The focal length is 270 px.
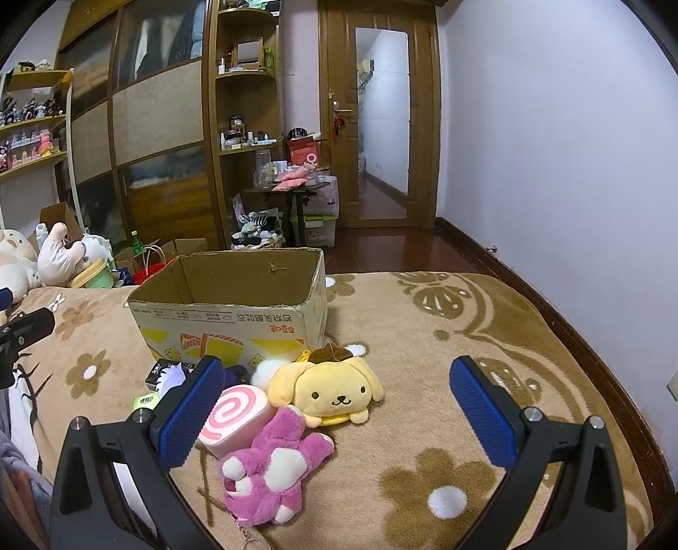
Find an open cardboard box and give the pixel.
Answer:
(226, 297)

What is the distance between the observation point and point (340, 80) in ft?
5.059

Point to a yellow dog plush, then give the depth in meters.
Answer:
(335, 392), 0.228 meters

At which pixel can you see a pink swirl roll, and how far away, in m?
[235,415], 0.201 m

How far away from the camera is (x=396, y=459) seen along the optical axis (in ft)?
0.666

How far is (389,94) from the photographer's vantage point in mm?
1647

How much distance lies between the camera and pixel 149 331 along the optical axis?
27.5cm

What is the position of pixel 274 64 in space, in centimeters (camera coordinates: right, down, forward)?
(-36.6, -122.4, 115.3)

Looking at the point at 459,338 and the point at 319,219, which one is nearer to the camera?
the point at 459,338

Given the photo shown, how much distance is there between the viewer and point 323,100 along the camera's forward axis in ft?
5.224

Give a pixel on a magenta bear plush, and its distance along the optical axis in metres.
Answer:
[270,474], 0.164 metres

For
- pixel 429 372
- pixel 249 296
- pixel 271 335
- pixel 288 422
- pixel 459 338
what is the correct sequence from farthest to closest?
pixel 249 296 → pixel 459 338 → pixel 429 372 → pixel 271 335 → pixel 288 422

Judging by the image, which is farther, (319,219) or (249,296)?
(319,219)

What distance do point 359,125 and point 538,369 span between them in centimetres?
195.1

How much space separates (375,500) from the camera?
6.59 inches

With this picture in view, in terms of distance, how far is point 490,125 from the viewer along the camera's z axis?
4.035ft

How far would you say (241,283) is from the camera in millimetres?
395

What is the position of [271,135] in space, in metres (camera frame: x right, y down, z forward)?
(-0.395, -0.825, 1.385)

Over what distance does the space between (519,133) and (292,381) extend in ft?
4.940

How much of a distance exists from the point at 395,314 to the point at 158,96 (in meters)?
1.586

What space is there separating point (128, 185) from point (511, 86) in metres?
2.298
